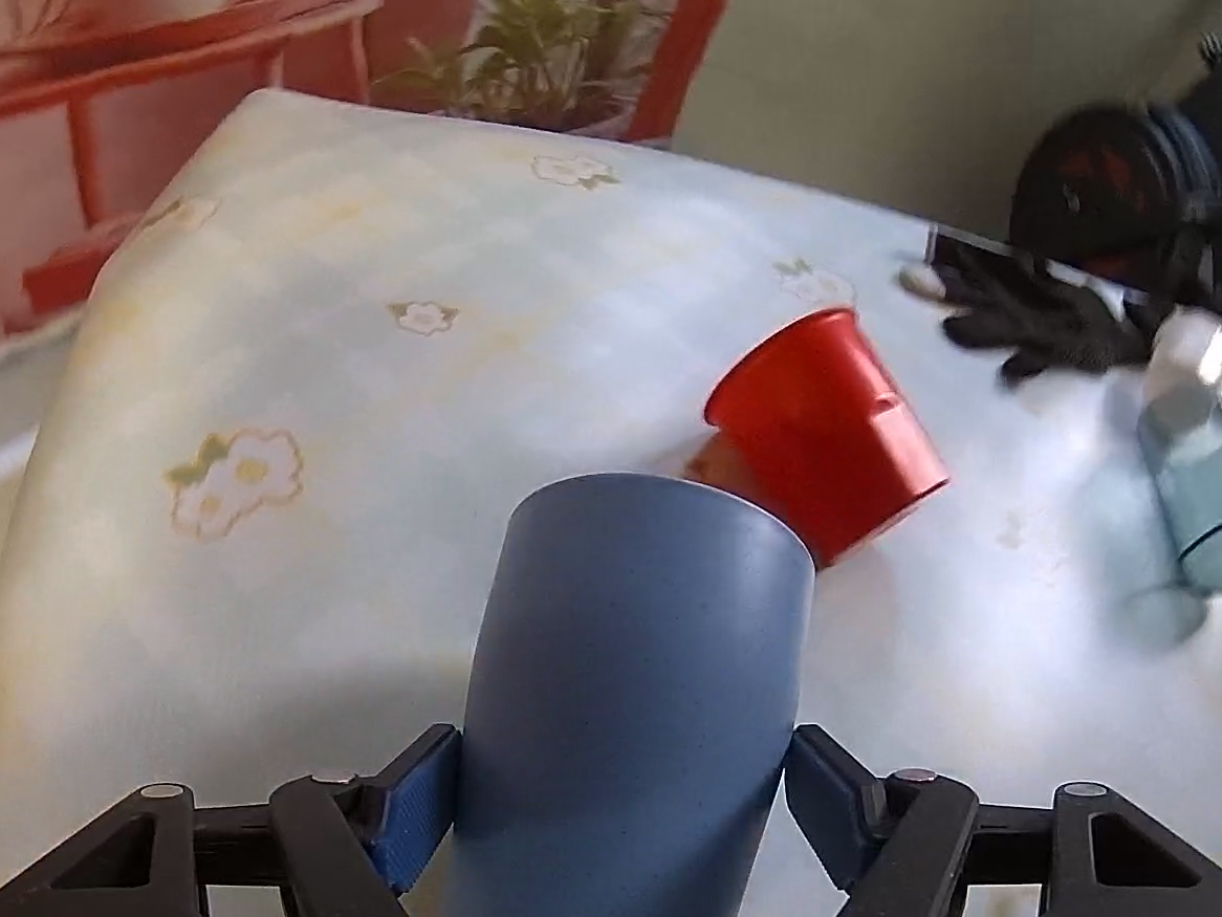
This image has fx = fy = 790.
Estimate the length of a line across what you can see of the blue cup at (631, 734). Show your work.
True size ≈ 5.6 cm
Opposite edges: (465, 710), (784, 756)
Apparent size = √((784 − 465)² + (756 − 710)²) = 322 px
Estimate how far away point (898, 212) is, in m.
1.462
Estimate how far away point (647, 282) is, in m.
0.327
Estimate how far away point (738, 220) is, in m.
0.382
